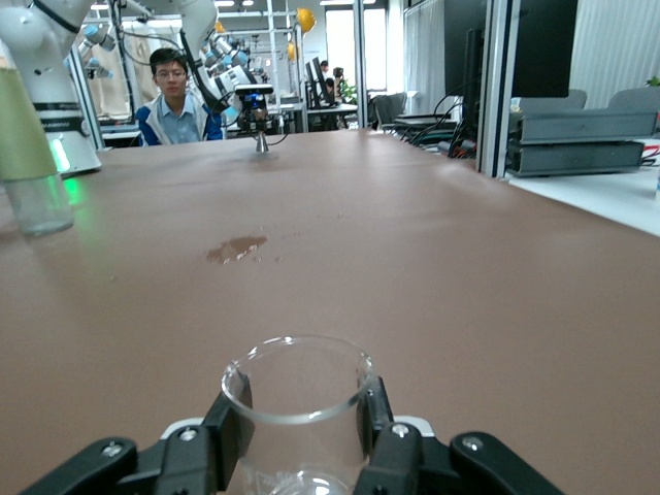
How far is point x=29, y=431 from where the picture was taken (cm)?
23.5 cm
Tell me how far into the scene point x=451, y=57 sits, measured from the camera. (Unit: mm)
1375 mm
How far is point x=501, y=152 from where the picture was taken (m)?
0.735 m
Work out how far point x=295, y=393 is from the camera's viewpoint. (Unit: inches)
6.3 in
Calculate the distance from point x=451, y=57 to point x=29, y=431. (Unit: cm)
149.9 cm
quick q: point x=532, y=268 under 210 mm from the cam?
No
